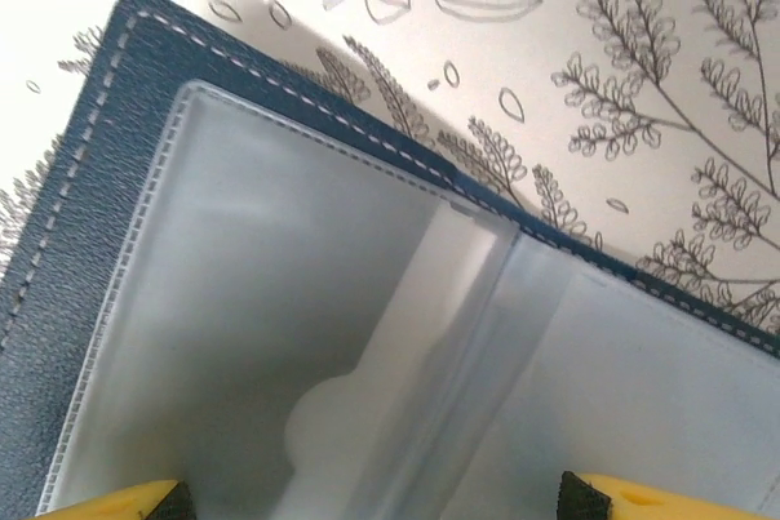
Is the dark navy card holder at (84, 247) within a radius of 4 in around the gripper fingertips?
yes
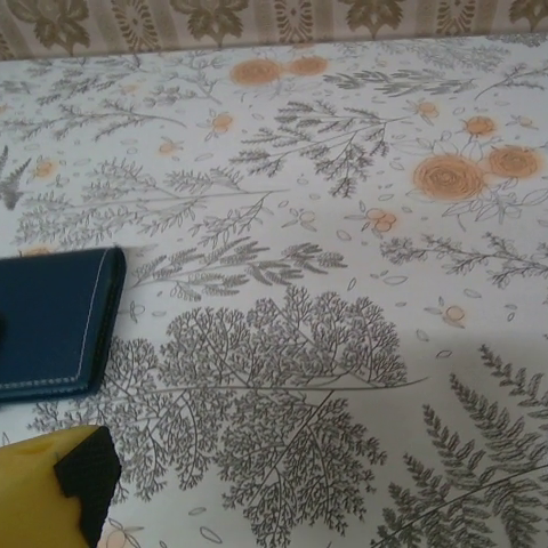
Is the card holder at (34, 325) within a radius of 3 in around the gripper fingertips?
no
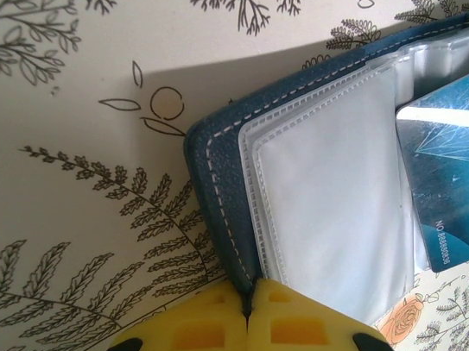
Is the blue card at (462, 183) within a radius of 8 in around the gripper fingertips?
yes
